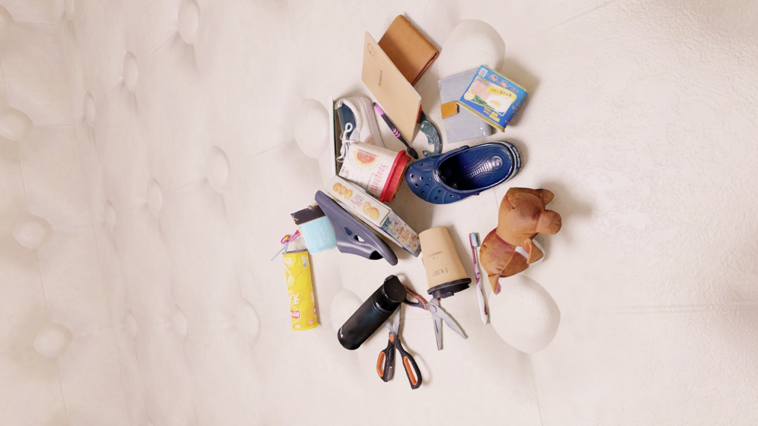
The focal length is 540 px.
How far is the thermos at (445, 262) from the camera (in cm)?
111.1
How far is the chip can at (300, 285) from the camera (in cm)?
147.0
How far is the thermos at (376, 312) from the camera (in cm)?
128.1
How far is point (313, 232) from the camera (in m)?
1.309
